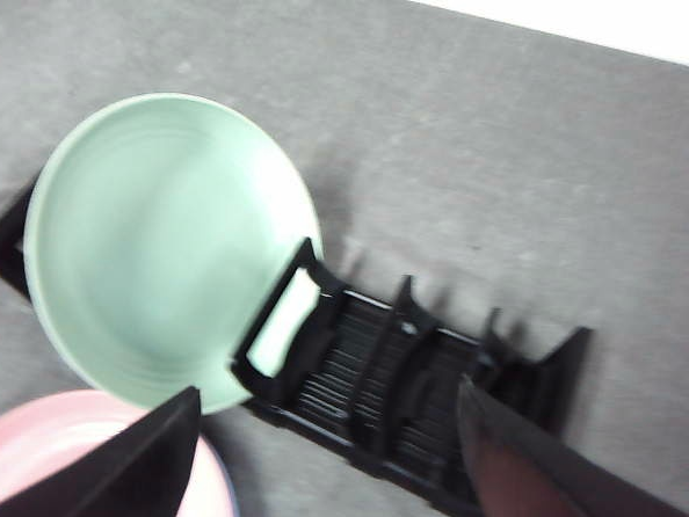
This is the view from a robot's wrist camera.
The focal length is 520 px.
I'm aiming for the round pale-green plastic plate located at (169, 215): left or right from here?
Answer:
left
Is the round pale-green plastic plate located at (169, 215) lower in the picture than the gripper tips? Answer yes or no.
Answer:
no
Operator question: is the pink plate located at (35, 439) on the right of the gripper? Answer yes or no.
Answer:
no
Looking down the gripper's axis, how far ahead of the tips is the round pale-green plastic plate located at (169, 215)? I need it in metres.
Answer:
0.236 m
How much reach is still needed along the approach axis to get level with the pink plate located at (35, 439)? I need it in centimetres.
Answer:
19.6 cm
